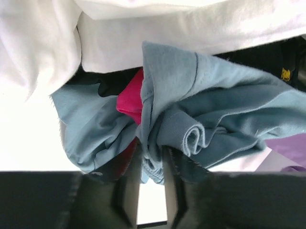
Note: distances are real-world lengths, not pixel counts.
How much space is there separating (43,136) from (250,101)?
23.6 cm

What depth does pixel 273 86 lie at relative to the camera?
125 millimetres

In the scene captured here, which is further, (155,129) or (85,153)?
(85,153)

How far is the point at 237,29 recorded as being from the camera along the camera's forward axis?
11.1 centimetres

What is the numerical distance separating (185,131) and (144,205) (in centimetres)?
41.8

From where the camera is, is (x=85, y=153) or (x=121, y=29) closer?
(x=121, y=29)

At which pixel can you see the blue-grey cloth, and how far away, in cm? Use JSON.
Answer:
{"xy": [191, 119], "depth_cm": 11.4}

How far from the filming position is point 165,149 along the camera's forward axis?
11.4 centimetres

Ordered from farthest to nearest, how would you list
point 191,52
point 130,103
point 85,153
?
1. point 85,153
2. point 130,103
3. point 191,52

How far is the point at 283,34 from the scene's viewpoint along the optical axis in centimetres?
10.9

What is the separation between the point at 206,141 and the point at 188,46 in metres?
0.07

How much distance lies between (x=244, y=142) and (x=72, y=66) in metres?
0.14

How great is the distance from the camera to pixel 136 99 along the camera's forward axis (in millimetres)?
165

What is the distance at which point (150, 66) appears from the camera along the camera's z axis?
0.10 m

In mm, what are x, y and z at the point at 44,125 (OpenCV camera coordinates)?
(-137, 10, 231)

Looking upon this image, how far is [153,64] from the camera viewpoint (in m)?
0.10

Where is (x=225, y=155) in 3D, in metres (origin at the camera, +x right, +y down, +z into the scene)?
(0.050, 0.027, 0.131)

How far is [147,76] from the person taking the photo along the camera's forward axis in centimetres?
10.8
